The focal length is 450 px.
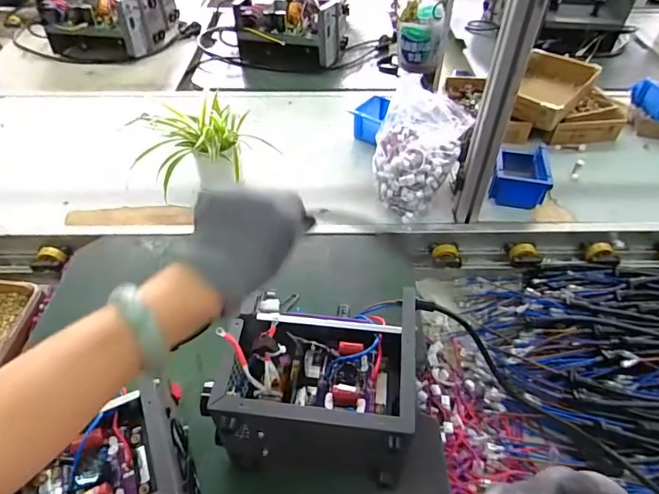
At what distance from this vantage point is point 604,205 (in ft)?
2.853

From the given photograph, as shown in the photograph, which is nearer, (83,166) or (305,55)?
(83,166)

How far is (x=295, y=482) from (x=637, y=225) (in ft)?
2.502

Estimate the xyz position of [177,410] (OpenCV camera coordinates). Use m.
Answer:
(-0.195, 0.209, 0.590)

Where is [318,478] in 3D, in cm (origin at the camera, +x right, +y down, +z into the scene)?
(-1.2, 27.3, 54.3)

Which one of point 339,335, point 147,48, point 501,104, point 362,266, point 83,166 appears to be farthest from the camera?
point 147,48

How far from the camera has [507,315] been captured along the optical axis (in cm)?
77.4

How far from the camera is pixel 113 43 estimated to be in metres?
1.431

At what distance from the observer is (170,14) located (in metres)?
1.496

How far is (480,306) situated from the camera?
81.4 centimetres

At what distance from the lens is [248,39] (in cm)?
126.0

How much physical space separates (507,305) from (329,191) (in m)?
0.388

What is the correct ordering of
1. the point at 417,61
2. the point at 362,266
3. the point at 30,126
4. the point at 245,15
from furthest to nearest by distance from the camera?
the point at 245,15 > the point at 30,126 > the point at 362,266 > the point at 417,61

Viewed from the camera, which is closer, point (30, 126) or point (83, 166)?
point (83, 166)

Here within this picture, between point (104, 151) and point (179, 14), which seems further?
point (179, 14)

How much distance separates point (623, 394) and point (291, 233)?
0.601 metres

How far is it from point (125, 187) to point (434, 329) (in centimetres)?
66.6

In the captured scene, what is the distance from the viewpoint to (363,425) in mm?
460

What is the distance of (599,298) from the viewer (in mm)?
777

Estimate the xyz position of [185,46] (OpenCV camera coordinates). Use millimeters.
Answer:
(-454, -638, 1420)

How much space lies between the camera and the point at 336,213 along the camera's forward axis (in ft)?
2.919

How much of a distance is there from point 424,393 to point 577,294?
344 millimetres

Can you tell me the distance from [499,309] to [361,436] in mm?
373
